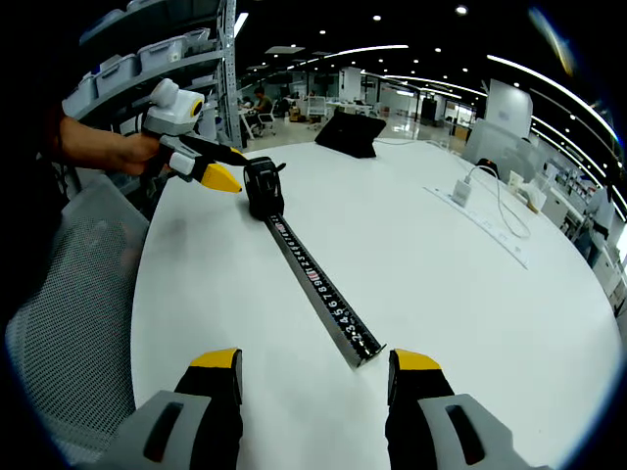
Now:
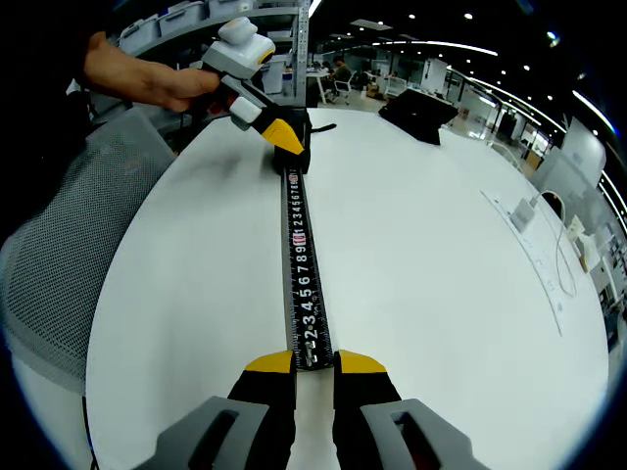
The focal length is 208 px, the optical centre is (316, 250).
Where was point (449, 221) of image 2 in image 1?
[404, 220]
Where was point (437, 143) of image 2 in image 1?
[373, 156]
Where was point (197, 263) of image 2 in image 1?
[226, 310]
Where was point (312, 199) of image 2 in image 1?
[296, 234]
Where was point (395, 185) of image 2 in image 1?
[353, 205]
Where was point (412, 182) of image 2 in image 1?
[366, 198]
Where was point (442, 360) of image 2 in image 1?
[438, 315]
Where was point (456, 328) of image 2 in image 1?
[438, 291]
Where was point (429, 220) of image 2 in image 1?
[389, 224]
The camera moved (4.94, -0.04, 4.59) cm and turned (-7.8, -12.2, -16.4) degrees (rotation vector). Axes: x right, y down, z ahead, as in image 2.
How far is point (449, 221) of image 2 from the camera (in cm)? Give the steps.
Same point in image 1: (404, 220)
Lens distortion: too large to triangulate
Depth by eye: about 22.4 cm
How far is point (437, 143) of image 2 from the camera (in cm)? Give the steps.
Same point in image 1: (373, 156)
Lens distortion: too large to triangulate
Depth by eye: about 41.8 cm
